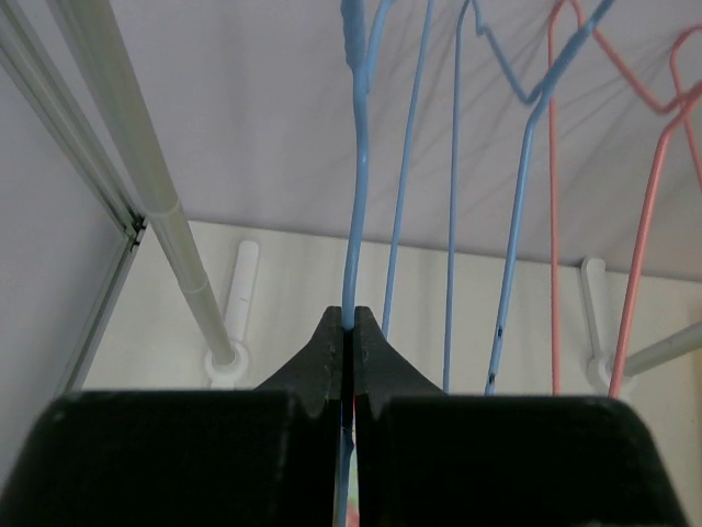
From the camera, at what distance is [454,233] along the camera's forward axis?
652 mm

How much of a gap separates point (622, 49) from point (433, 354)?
0.404 meters

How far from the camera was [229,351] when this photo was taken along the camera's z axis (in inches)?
20.07

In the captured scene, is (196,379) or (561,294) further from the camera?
(561,294)

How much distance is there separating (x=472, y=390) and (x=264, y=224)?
1.283ft

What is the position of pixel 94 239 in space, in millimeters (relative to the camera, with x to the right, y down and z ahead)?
(-369, -33, 615)

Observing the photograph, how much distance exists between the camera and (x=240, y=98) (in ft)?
1.549

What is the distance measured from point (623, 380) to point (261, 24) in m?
0.618

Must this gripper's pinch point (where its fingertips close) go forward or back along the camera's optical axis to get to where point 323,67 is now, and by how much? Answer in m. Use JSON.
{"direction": "forward", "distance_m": 0.280}

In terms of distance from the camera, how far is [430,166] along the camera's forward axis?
0.536 m

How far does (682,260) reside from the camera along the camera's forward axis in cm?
66.5

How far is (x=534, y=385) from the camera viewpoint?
589 millimetres

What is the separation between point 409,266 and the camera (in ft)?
2.199

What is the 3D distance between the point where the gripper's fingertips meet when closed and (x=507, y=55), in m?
0.356

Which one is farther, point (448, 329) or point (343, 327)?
point (448, 329)

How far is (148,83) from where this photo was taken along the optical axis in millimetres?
470

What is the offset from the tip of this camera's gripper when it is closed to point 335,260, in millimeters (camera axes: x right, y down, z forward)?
(-26, -22, 516)

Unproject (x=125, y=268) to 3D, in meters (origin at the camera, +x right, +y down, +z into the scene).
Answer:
(-0.349, 0.008, 0.660)

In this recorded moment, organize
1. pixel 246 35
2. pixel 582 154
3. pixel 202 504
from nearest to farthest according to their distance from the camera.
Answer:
pixel 202 504 < pixel 246 35 < pixel 582 154

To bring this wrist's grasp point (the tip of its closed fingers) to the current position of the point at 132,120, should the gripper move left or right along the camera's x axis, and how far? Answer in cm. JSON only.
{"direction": "left", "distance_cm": 10.0}

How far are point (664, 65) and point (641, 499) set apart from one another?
1.607 ft

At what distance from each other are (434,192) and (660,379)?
0.423 m

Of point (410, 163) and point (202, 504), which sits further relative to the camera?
point (410, 163)

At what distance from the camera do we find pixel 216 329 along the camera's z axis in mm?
433

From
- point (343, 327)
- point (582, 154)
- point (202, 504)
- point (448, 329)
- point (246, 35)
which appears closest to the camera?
point (202, 504)

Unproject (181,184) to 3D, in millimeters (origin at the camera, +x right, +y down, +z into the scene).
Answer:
(-245, -111, 616)

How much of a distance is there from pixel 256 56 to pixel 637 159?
43.7 centimetres
